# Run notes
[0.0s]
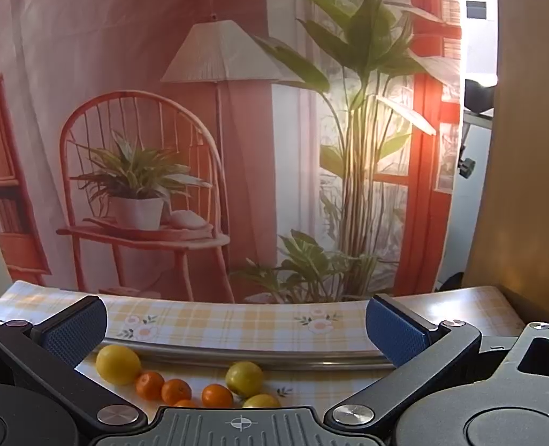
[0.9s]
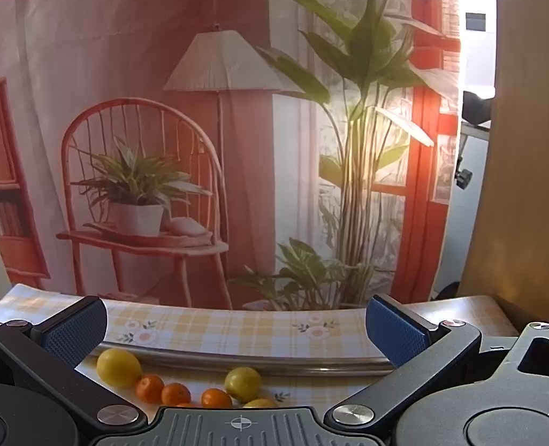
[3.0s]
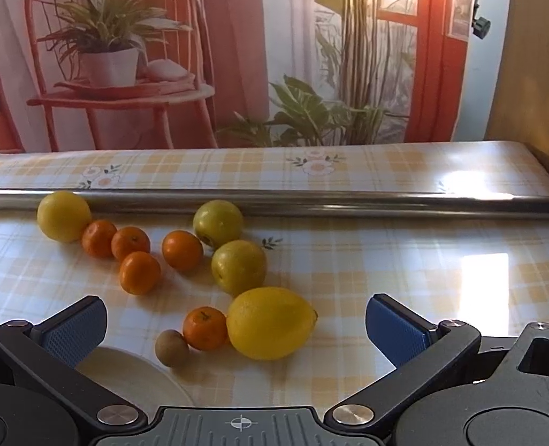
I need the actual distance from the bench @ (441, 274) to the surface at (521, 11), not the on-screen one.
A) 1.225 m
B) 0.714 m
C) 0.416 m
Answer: C)
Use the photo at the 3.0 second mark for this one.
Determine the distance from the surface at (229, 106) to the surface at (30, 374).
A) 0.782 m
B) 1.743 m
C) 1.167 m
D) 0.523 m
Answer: A)
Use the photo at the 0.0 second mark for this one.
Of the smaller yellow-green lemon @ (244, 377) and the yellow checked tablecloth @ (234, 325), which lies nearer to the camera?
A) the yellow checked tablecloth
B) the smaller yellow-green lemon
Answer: B)
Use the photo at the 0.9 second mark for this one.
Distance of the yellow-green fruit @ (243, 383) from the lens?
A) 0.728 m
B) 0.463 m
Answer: B)
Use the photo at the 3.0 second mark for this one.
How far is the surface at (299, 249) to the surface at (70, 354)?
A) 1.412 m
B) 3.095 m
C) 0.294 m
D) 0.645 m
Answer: C)
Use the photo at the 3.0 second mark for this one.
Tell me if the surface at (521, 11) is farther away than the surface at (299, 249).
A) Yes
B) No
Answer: A)
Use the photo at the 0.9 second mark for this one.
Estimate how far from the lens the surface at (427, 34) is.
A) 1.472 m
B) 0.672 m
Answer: B)
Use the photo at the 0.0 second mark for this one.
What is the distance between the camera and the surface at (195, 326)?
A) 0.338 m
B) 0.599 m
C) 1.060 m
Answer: B)
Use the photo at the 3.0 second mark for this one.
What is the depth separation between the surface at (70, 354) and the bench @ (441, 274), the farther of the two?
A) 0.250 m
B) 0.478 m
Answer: A)
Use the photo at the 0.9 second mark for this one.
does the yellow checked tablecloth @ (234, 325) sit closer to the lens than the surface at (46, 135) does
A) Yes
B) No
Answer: A)
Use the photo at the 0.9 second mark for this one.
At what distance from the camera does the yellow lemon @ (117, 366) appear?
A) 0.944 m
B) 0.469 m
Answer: B)
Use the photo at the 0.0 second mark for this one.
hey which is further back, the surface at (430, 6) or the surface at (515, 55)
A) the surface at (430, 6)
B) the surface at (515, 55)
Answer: A)
